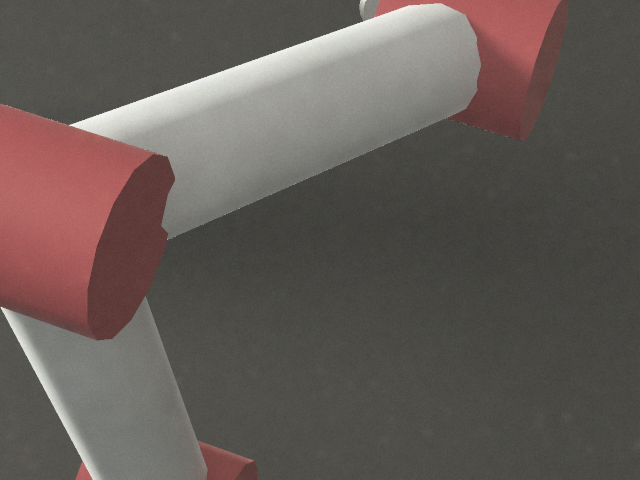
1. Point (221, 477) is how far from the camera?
639 millimetres
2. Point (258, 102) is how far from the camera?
497 millimetres
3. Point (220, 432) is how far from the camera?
790 millimetres
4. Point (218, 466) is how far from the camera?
644 millimetres
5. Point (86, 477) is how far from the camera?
643 millimetres
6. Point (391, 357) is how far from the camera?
816 millimetres
